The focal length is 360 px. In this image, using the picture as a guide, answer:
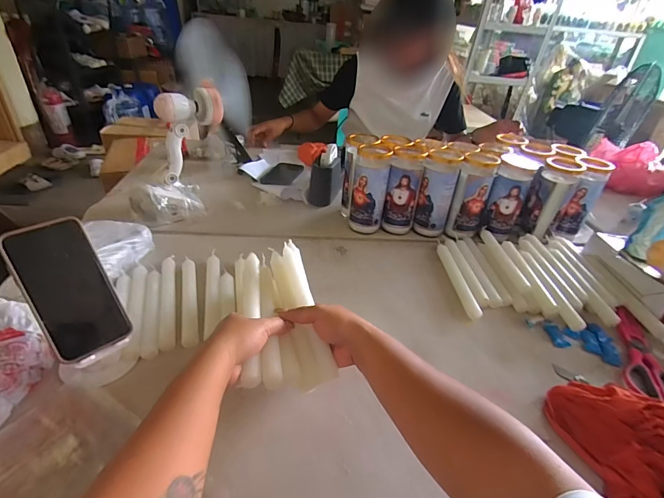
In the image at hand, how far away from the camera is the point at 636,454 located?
1.307 feet

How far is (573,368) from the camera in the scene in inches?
21.43

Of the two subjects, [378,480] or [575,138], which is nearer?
[378,480]

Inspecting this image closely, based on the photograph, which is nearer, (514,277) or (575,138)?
(514,277)

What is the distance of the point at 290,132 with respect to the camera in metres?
1.50

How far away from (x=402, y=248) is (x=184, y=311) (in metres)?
0.45

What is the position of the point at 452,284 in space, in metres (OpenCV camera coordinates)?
(0.223, 0.066, 0.673)

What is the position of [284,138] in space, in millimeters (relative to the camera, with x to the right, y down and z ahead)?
(-201, -465, 1534)

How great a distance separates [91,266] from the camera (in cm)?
44.8

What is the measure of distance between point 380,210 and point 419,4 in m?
0.81

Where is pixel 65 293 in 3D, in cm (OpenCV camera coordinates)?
(-31.3, 5.3, 42.8)

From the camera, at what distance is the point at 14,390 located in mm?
413

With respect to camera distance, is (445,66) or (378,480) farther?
(445,66)

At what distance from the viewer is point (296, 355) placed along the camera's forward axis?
435 mm

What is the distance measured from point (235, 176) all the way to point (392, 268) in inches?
21.31

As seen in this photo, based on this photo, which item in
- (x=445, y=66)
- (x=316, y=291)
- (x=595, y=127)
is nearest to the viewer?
(x=316, y=291)

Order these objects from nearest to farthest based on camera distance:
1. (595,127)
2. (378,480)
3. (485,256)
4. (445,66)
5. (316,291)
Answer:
(378,480) < (316,291) < (485,256) < (445,66) < (595,127)

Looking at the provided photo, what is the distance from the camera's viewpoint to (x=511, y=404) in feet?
1.57

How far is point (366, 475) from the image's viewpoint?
1.313ft

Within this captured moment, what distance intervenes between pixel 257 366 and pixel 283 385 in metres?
0.04

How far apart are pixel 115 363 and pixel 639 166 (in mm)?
1518

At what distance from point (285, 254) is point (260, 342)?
0.552 ft

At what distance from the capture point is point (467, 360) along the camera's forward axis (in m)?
0.55
